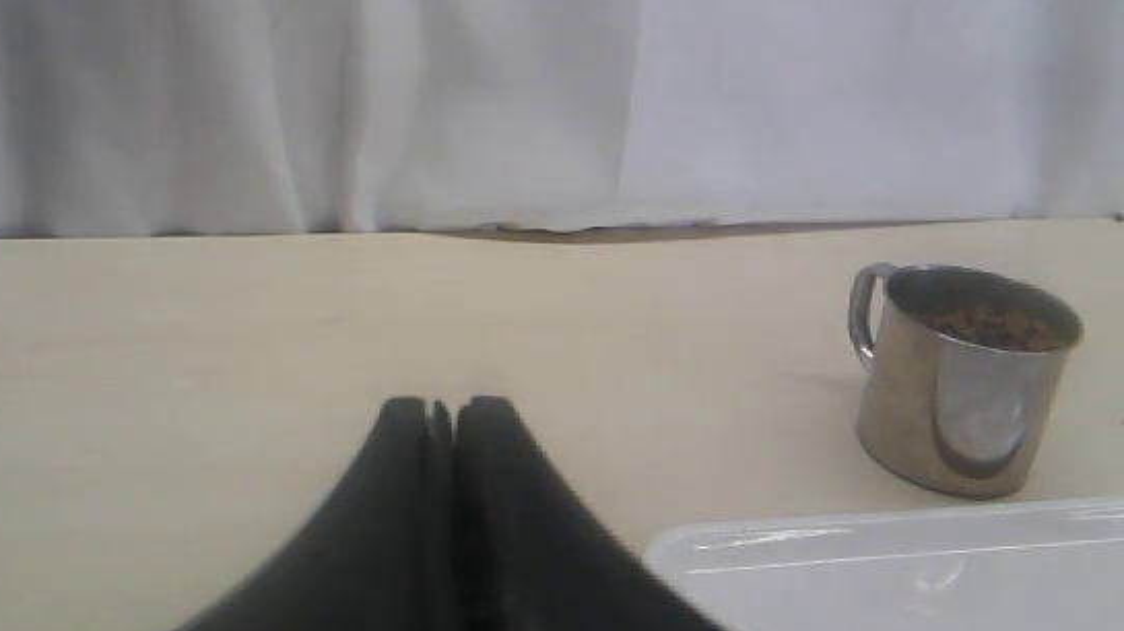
Q1. Width of the mug greater than 60 mm?
A1. yes

